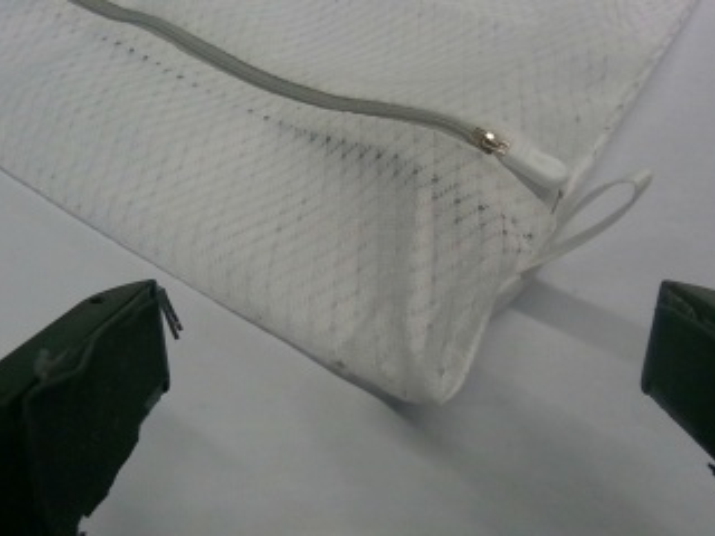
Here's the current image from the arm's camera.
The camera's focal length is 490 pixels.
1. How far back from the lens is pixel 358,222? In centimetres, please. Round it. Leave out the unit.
16
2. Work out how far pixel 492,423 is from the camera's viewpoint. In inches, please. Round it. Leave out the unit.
5
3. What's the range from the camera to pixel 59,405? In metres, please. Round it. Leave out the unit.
0.06
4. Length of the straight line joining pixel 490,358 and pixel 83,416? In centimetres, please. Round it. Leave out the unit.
11
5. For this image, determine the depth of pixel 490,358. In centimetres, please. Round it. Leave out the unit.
14
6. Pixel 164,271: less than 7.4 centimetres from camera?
no
